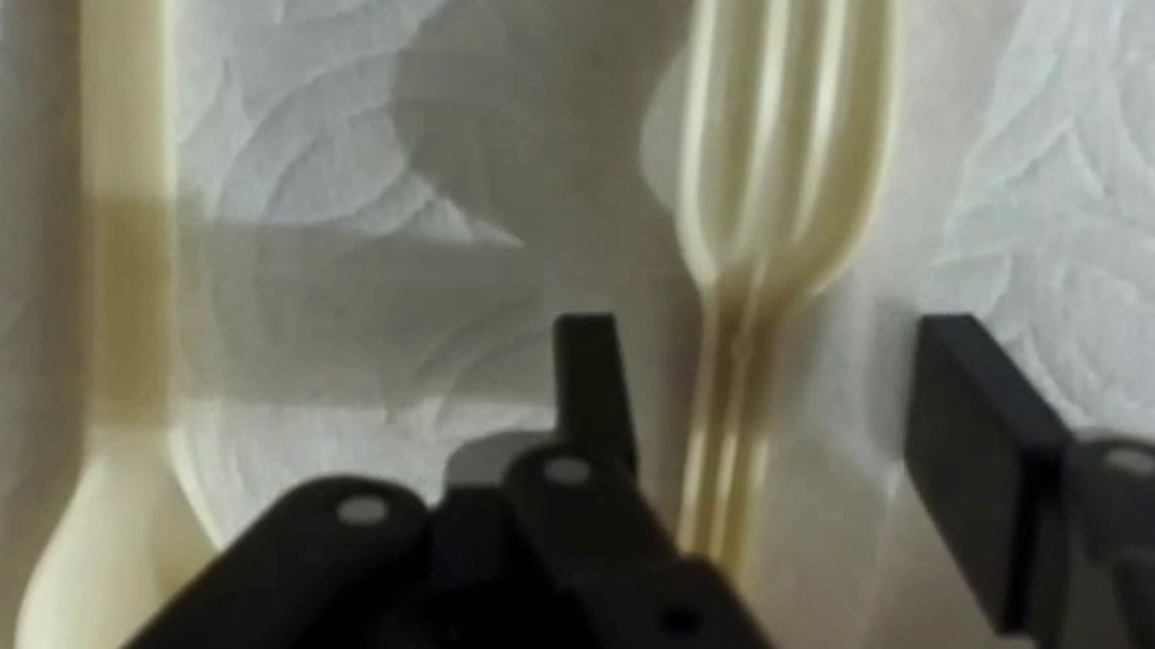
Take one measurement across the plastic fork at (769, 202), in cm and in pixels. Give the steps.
Physical size ≈ 2.3 cm
Endpoints: (675, 195), (871, 210)
Size in pixels = √((871 - 675)² + (210 - 195)²) = 197 px
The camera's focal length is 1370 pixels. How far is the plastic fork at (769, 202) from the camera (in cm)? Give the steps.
Depth = focal length × physical size / size in pixels = 1370 × 2.3 / 197 = 16.0 cm
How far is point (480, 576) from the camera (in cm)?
11.8
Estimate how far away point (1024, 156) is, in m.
0.169
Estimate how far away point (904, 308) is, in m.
0.173
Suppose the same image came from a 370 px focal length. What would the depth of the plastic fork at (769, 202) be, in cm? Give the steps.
Depth = focal length × physical size / size in pixels = 370 × 2.3 / 197 = 4.3 cm
